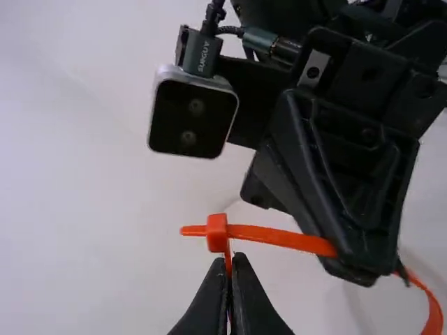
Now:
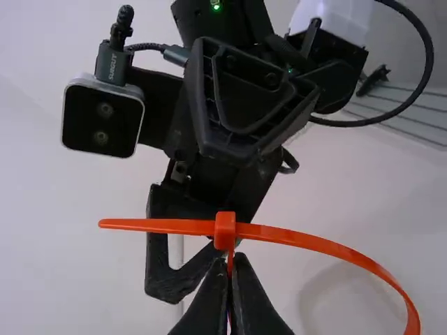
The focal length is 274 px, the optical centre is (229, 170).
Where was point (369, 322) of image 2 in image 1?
[422, 308]
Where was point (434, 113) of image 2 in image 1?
out of view
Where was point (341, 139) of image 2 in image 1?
hidden
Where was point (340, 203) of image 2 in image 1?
hidden
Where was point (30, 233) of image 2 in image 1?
[92, 212]
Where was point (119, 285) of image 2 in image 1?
[168, 261]
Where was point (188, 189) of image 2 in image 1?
moved
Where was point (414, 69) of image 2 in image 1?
out of view
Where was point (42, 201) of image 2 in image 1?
[99, 183]
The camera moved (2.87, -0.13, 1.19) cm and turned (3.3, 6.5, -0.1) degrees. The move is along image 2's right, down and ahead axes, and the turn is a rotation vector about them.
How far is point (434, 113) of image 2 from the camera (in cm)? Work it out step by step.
Same point in image 1: out of view, so can't triangulate
Depth ≈ 55.5 cm
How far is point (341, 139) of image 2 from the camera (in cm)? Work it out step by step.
Same point in image 1: hidden, so can't triangulate
Depth ≈ 75.9 cm
